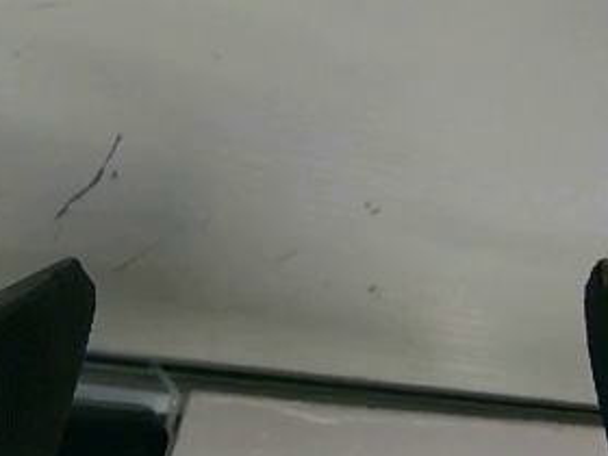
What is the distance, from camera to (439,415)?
0.434m

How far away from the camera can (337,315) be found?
0.398 meters

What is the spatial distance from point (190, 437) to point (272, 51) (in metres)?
0.172

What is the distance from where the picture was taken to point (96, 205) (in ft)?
1.113

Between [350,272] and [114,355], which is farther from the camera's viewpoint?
[350,272]

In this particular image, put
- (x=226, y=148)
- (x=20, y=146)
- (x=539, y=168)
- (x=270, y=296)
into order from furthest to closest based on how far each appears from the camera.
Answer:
(x=539, y=168) > (x=270, y=296) > (x=226, y=148) > (x=20, y=146)

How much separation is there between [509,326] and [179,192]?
0.192 metres

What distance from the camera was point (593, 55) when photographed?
1.323 ft

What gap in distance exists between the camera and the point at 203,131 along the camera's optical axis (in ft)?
1.131

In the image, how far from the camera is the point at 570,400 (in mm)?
474

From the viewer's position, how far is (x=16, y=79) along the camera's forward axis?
1.026 feet

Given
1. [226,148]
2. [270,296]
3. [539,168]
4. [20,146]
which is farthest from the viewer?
[539,168]

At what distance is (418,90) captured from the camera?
374mm

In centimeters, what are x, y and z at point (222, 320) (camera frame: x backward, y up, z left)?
(-37.6, -3.9, 3.5)

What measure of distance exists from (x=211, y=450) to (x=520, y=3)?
24.5 cm

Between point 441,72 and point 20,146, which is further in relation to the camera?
point 441,72

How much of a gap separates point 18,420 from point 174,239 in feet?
0.770

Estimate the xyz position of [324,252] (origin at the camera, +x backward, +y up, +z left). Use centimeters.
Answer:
(-38.4, -1.1, -1.0)

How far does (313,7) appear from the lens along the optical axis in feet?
1.129

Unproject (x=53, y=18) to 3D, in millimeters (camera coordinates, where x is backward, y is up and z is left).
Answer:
(-310, 76, 90)

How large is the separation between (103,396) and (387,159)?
0.157 metres

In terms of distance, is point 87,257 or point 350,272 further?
point 350,272

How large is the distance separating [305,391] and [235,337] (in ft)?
0.154
